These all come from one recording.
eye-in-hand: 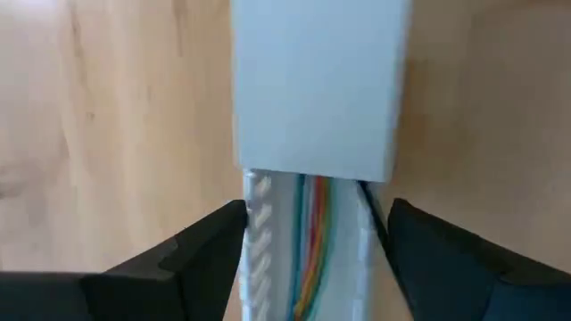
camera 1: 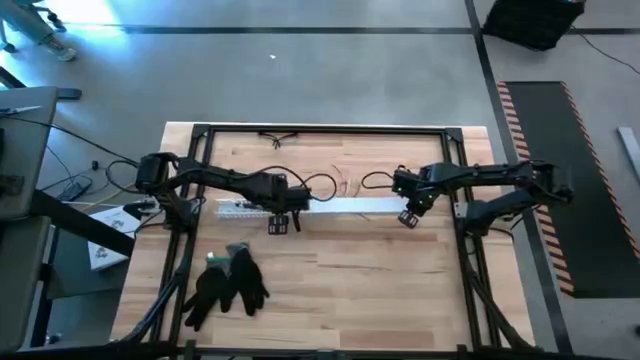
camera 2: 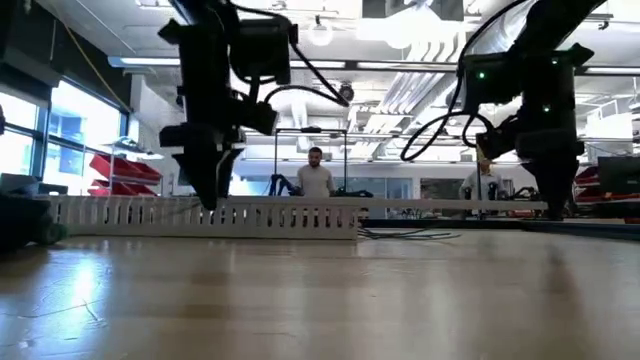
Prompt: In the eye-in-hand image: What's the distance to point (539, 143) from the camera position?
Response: 116 mm

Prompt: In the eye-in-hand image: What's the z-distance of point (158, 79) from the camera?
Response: 149 mm

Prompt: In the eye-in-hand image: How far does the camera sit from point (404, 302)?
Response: 151 mm

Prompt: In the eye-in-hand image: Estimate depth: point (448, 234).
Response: 75 mm

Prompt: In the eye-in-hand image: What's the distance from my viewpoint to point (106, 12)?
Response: 145 mm

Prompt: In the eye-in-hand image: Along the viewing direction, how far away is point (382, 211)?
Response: 140 mm

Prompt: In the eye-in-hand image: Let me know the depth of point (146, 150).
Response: 162 mm

